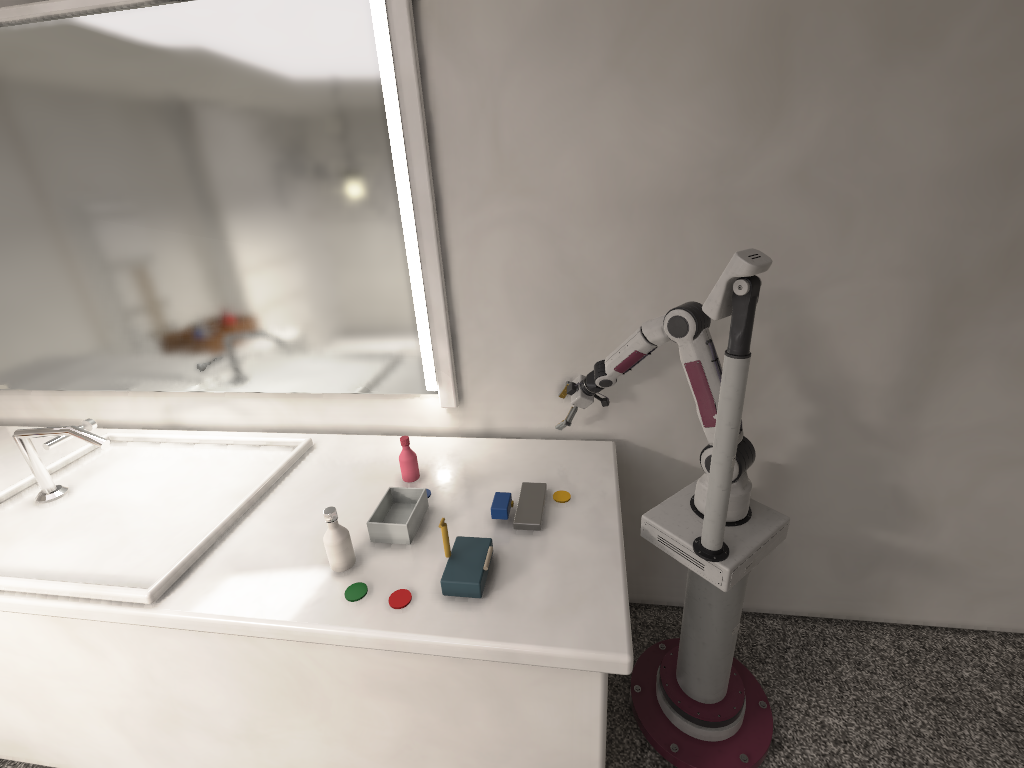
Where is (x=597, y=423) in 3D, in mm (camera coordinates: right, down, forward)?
(326, 150, 1824)

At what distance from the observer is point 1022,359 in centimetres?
150.7

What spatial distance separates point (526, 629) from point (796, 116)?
1529mm

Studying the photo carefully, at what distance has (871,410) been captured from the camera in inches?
64.76

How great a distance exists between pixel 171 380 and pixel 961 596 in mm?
3325

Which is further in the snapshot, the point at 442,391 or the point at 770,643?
the point at 770,643

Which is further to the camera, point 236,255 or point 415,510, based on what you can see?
point 236,255

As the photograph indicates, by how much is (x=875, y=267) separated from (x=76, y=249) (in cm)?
280.0

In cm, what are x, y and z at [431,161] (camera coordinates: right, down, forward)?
(-25.7, -71.1, 153.0)

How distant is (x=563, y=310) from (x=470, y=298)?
0.33 meters

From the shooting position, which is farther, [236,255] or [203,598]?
[236,255]

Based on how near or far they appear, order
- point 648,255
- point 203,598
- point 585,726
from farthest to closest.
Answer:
point 648,255 > point 203,598 > point 585,726

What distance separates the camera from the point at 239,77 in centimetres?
149.1

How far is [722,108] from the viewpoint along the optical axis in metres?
1.36

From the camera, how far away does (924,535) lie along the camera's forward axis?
1.81 meters

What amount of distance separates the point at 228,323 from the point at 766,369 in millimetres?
1994

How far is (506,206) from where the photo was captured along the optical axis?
1.55 meters

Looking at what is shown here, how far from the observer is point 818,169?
1.38m

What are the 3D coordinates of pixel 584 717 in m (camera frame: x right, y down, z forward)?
(0.171, 0.785, 1.127)

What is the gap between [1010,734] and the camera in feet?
5.26

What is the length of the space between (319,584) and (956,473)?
2126mm

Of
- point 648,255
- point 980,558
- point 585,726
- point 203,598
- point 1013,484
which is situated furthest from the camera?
point 980,558

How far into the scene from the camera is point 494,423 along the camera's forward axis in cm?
189.2
